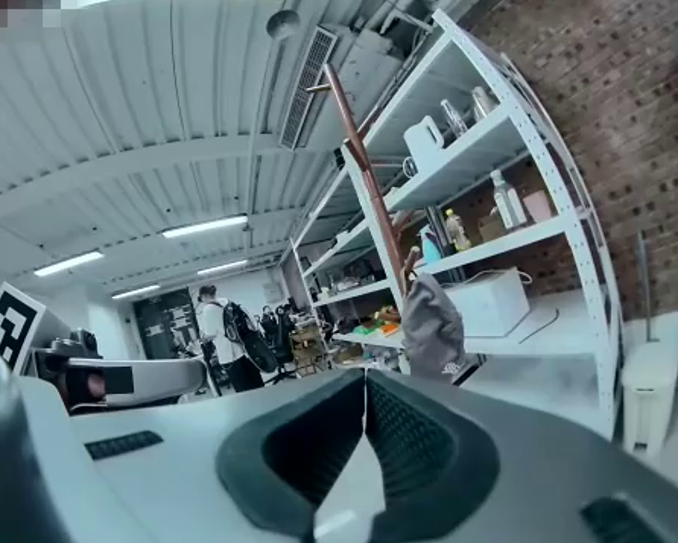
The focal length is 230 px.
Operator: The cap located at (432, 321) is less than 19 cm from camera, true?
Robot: no
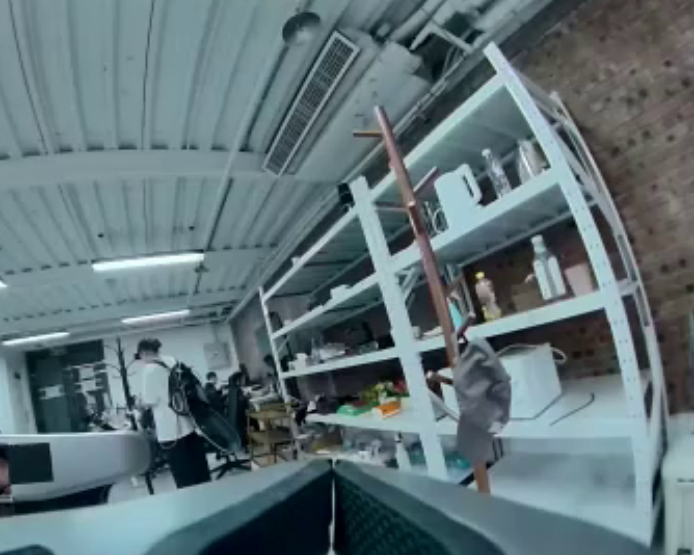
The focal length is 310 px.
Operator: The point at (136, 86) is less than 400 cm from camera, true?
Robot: yes
